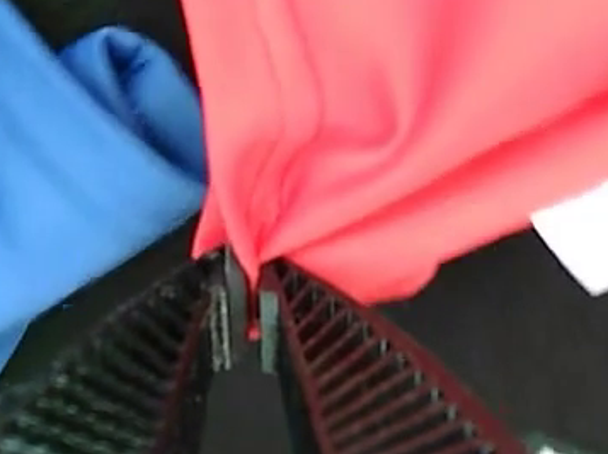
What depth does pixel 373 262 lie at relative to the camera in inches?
6.01

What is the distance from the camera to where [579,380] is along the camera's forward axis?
19.9 centimetres

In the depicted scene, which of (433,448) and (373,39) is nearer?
(433,448)

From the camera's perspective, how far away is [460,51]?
0.471ft

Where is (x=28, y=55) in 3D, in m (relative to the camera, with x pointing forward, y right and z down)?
(0.148, -0.053, -0.033)

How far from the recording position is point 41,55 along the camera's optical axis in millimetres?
147

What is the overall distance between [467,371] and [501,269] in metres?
0.030

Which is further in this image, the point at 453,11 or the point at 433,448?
the point at 453,11

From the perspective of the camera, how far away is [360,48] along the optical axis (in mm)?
143

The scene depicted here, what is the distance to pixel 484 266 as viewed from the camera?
183mm

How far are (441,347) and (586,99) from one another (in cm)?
7.3

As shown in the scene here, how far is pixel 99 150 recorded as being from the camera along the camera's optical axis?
15.2cm

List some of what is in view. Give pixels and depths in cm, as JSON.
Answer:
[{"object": "white label", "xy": [603, 237], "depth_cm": 17.8}]

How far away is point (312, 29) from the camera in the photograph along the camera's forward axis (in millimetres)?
143

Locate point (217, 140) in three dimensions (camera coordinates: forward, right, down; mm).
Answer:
(138, -16, -16)

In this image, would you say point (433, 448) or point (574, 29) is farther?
point (574, 29)

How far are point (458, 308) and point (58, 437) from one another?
11.9cm

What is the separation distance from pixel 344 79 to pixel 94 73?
0.050m
